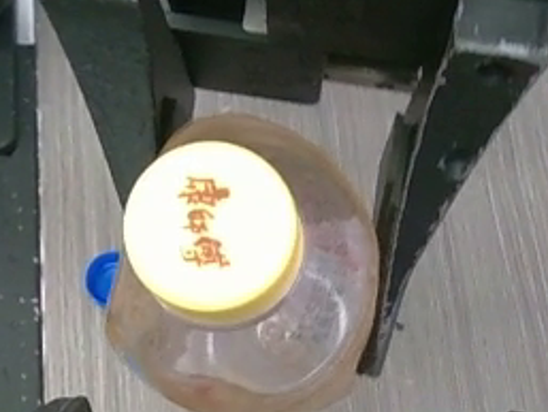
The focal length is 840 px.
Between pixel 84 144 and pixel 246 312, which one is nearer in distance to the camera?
pixel 246 312

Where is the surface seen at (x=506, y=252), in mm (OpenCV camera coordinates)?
(135, 28, 481)

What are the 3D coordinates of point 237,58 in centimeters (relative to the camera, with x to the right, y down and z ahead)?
(-1.0, -3.9, 23.3)

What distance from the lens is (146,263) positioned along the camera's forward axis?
0.459 ft

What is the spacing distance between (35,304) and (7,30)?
0.161 meters

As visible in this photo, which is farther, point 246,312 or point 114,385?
point 114,385

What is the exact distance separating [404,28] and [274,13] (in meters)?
0.030

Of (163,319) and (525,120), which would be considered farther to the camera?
(525,120)

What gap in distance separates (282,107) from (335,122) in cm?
3.3

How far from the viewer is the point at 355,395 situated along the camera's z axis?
442 mm

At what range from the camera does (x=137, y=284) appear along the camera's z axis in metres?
0.174

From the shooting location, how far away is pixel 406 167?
0.211 metres

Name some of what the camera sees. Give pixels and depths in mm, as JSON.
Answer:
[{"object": "yellow cap", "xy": [214, 238], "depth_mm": 141}]

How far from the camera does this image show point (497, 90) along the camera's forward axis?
0.181m

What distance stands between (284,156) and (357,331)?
42mm

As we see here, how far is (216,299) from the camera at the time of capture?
0.139m

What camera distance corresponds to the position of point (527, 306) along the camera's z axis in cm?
47.0

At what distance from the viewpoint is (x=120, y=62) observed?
0.630 feet
